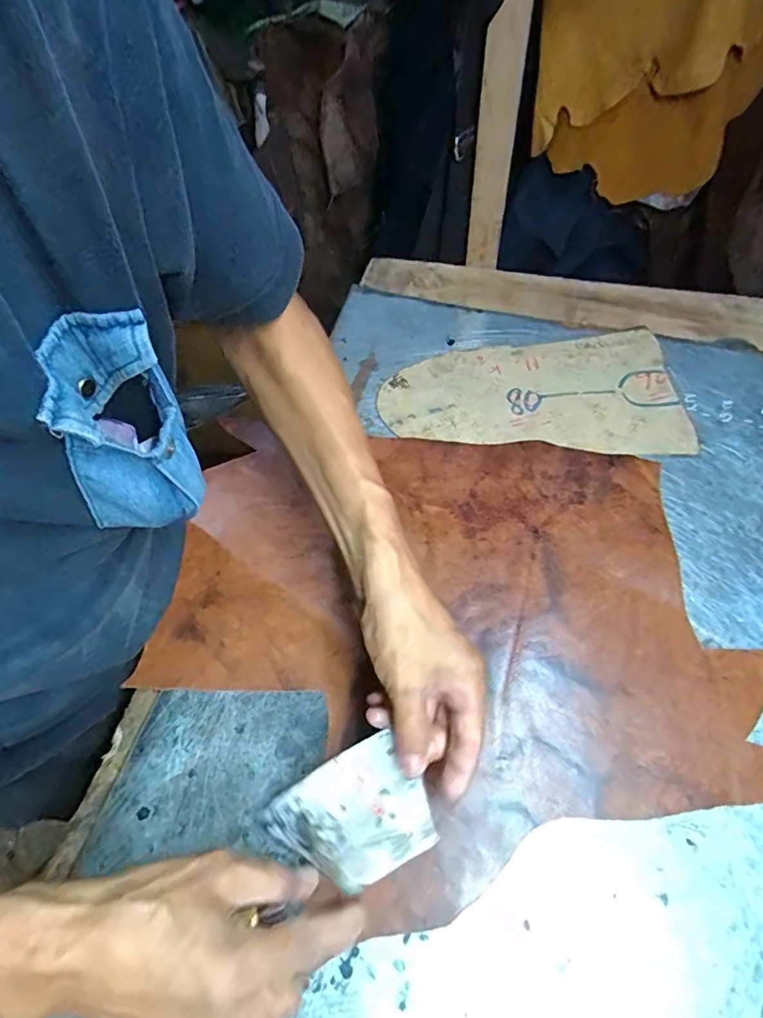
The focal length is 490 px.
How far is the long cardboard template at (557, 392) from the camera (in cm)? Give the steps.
Edge pixels: (375, 406), (684, 406)
Actual size: about 31.9 cm
Size in the image = 684 - 375 = 309 px
Depth = focal length * actual size / size in the image = 490 * 31.9 / 309 = 50.6 cm
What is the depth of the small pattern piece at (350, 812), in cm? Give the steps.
Edge pixels: (297, 856), (421, 777)
Actual size: about 9.3 cm
Size in the image = sqrt((421 - 297)^2 + (856 - 777)^2) = 147 px
Depth = focal length * actual size / size in the image = 490 * 9.3 / 147 = 31.0 cm
